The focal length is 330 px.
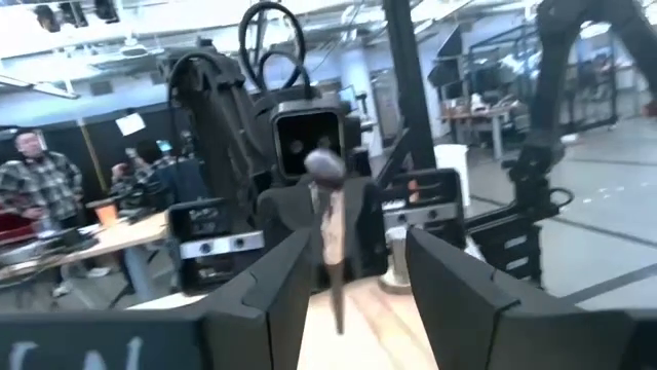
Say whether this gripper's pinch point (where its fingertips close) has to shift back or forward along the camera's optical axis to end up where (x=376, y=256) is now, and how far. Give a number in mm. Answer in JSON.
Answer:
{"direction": "forward", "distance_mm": 82}

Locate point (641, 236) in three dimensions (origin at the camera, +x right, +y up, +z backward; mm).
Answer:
(2102, -332, -2234)

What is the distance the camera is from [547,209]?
2.182 ft

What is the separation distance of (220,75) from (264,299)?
0.351 meters

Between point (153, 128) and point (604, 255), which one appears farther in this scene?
point (153, 128)

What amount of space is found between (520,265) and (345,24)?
4216mm

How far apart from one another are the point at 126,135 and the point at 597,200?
199.53 inches

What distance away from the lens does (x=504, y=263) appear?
24.76 inches

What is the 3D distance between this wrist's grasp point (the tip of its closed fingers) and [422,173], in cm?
12.3

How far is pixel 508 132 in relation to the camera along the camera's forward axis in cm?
434.5

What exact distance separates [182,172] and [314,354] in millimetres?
2367

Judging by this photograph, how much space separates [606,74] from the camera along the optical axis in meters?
4.539

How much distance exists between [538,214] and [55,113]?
16.169 ft

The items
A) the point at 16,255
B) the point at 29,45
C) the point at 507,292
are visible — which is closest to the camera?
the point at 507,292

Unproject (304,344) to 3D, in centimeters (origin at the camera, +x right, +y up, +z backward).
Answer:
(-3.6, -20.8, -44.0)

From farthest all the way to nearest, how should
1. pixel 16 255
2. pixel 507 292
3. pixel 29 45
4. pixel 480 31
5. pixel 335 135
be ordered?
pixel 480 31
pixel 29 45
pixel 16 255
pixel 335 135
pixel 507 292

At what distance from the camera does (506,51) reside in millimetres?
4420

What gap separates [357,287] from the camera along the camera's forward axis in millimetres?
557

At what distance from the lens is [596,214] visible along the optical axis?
2.689m

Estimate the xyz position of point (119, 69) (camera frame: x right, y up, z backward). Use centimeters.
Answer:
(-259.9, 145.4, -404.6)

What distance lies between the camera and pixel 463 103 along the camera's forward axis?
4.495m

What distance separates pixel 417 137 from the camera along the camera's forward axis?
572mm

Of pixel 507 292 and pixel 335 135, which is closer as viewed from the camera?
pixel 507 292

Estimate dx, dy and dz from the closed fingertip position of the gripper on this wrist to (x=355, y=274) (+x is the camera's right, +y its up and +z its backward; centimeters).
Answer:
(0.3, -2.9, -7.5)

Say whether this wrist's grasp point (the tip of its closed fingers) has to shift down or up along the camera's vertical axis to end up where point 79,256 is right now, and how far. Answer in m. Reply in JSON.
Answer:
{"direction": "down", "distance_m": 0.299}

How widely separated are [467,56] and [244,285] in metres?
5.055

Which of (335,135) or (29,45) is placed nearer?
(335,135)
